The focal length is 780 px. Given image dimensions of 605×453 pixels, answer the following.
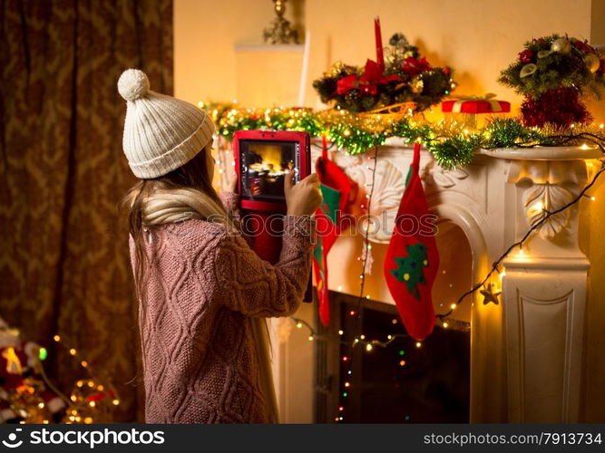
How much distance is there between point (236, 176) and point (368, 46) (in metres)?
0.86

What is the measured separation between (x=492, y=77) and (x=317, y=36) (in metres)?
0.77

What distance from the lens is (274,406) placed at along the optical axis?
174 centimetres

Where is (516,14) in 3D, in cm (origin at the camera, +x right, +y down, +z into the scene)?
(58, -58, 211)

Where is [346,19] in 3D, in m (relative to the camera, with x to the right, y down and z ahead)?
(0.15, -0.70, 2.62)

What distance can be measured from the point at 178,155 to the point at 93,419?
1.91 meters

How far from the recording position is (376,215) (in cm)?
230

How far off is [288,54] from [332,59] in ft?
1.17

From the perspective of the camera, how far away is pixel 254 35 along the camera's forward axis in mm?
3224

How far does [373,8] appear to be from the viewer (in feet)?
8.32

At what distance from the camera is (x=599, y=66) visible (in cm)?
185

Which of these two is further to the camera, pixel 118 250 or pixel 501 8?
pixel 118 250

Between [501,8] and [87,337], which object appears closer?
[501,8]

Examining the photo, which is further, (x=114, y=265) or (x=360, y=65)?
(x=114, y=265)

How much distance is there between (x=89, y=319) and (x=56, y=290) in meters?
0.18

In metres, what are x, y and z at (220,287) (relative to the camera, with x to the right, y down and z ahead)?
(-0.16, 0.12, 1.49)

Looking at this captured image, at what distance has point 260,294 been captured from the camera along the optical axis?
1.54 metres

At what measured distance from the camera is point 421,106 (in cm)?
221

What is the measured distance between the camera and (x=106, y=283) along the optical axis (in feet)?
10.7

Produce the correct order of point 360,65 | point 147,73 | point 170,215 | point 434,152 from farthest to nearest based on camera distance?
point 147,73 → point 360,65 → point 434,152 → point 170,215

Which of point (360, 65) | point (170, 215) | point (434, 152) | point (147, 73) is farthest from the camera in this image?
point (147, 73)

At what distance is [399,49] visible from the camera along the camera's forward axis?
232 cm

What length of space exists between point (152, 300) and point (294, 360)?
1344 millimetres
